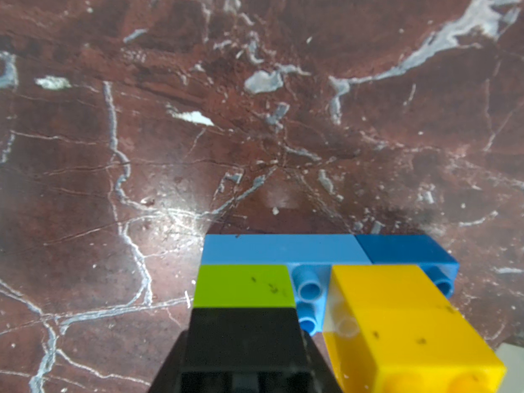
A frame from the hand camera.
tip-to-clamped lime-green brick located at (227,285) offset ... 0.6 cm left, 1.7 cm up, 0.7 cm forward
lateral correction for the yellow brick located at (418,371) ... right
